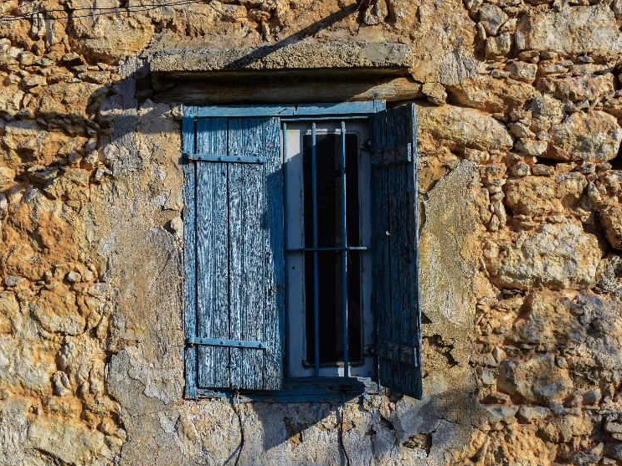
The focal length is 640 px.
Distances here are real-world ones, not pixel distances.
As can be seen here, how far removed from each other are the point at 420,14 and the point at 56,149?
2026 mm

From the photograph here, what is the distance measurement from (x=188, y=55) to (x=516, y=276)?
199 centimetres

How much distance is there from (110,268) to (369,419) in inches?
61.1

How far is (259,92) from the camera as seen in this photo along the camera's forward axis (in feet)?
10.9

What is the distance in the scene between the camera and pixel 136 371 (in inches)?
128

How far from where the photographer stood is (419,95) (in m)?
3.33

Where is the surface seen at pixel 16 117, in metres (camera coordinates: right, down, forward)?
(-1.55, -0.61, 3.33)

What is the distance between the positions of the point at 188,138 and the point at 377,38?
1.10m

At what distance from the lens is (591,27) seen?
327cm

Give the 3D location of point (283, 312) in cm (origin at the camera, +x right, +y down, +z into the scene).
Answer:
(-14, 41, 327)

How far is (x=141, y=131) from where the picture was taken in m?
3.32

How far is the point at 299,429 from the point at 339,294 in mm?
730

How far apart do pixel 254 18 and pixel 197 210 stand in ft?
3.45

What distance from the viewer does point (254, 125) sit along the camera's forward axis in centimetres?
331

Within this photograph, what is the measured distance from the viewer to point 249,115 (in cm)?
332

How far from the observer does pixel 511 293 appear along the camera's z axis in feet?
10.7

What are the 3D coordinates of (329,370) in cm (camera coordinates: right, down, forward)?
(10, 73, 337)

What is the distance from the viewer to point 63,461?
128 inches
